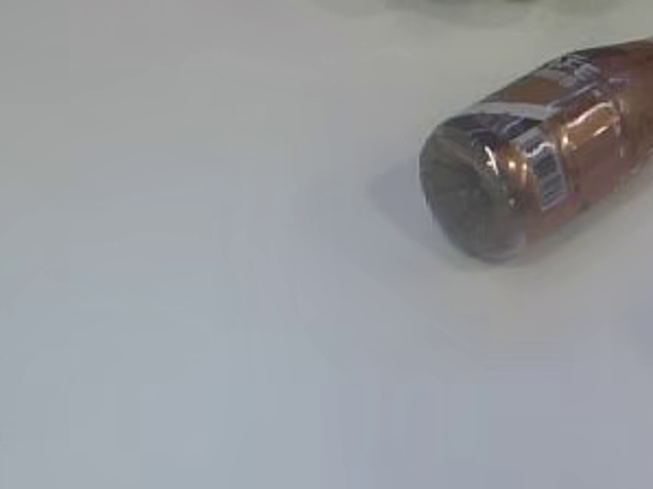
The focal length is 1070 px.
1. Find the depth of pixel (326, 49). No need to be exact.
approximately 52 cm
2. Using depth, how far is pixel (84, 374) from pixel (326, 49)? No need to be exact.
approximately 21 cm
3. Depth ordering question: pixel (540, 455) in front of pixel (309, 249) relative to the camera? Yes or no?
yes
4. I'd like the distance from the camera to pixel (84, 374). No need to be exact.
approximately 40 cm
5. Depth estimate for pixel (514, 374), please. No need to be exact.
approximately 40 cm
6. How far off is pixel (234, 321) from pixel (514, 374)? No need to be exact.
approximately 11 cm
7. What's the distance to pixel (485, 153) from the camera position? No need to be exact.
approximately 39 cm
